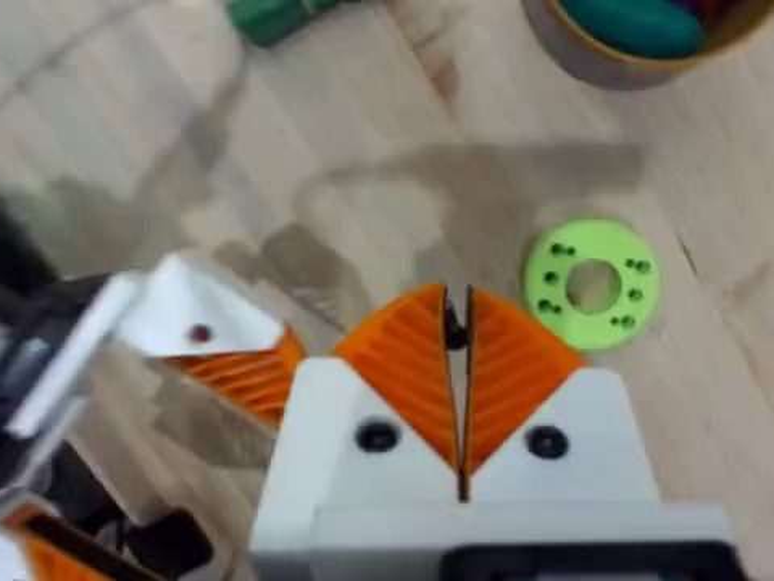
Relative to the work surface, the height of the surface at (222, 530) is 0.0cm.
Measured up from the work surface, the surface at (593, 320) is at 1.7cm.
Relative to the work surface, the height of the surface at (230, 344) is 17.2cm.
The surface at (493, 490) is 31.0cm above the work surface.
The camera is 40.0cm above the work surface.
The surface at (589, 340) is 1.7cm above the work surface.
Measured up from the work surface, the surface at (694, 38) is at 7.9cm.
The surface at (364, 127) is 0.0cm above the work surface.
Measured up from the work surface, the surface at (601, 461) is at 30.5cm.
